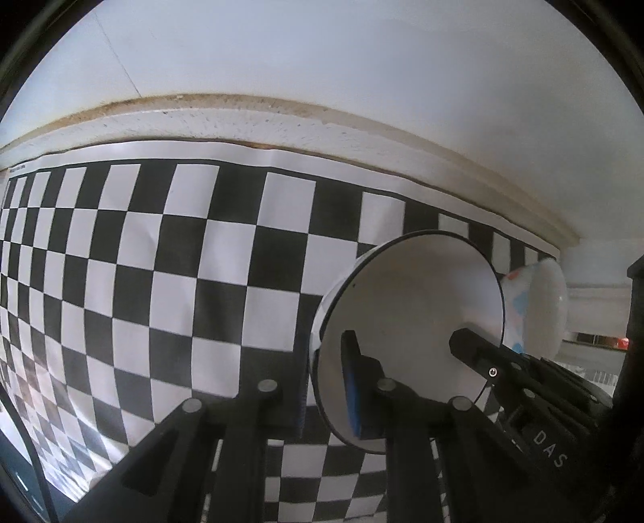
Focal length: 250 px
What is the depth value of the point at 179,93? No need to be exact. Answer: approximately 16 cm
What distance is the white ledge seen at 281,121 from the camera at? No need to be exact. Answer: approximately 20 cm
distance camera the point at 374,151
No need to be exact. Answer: approximately 22 cm
